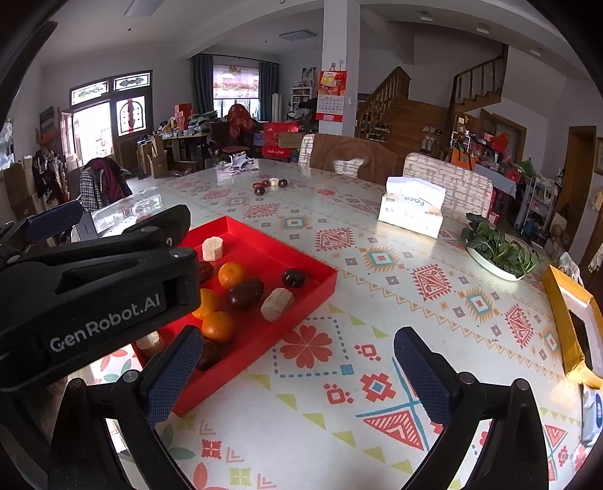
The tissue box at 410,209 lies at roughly 16.9 inches from the camera.
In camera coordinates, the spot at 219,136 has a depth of 124.1 inches.
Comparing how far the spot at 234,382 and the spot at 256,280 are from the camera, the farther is the spot at 256,280.
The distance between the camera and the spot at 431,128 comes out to 114.3 inches.
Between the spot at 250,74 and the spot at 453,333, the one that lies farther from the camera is the spot at 250,74.
